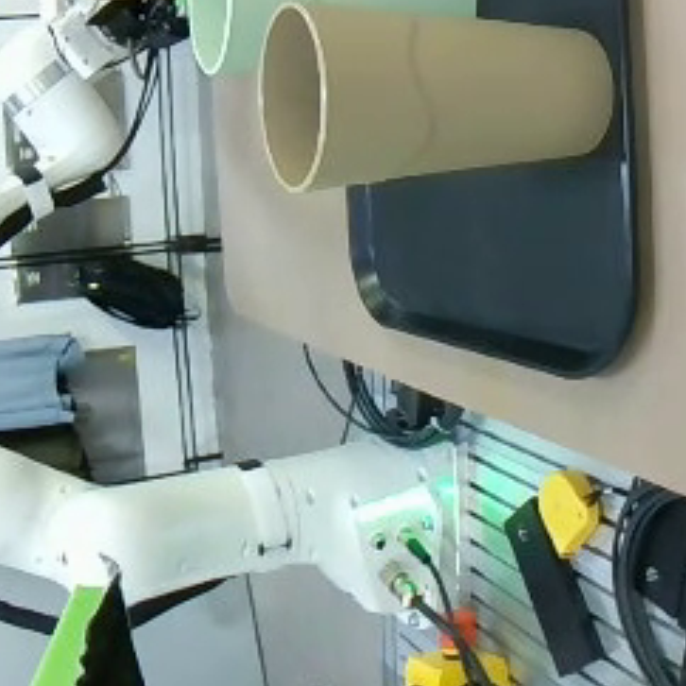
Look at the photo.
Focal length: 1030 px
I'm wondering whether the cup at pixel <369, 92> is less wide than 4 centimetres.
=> No.
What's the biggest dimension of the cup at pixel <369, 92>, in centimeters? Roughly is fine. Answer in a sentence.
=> It comes to about 17 centimetres.
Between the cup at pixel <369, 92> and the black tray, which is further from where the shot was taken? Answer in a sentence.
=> I think the black tray.
